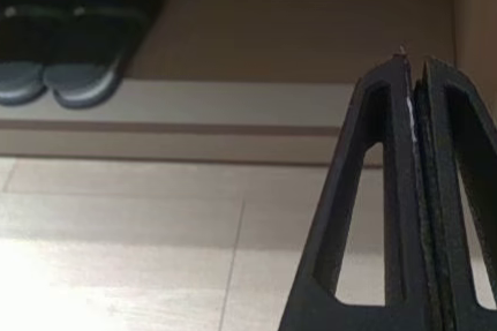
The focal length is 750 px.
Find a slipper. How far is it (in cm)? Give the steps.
Position in the image: (121, 5)
Edges: (74, 16), (136, 49)
Apparent size = √((136 - 74)² + (49 - 16)²) = 70 px
Real size ≈ 9.8 cm
Distance from the camera = focal length × real size / apparent size = 750 × 9.8 / 70 = 105.0 cm
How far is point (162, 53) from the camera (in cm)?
100.4
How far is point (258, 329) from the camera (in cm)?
80.2
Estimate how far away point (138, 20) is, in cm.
101.3
